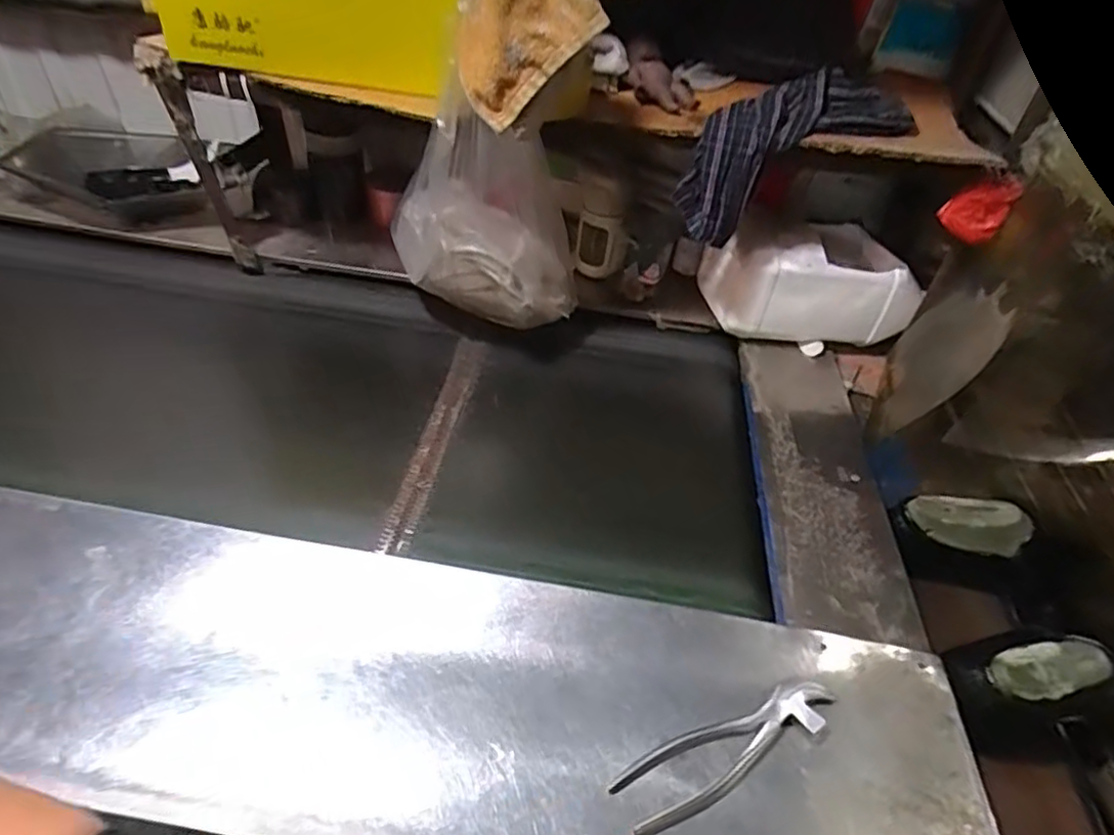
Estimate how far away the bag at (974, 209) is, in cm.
74.0
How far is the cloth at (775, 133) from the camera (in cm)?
77.2
